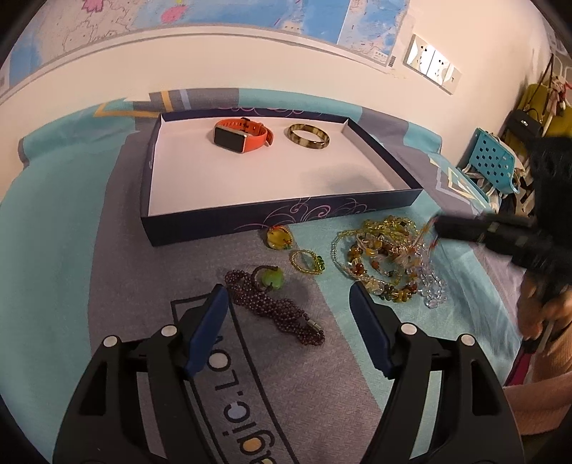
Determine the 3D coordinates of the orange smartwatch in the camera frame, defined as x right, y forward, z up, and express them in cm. (-4.8, 21.7, 10.1)
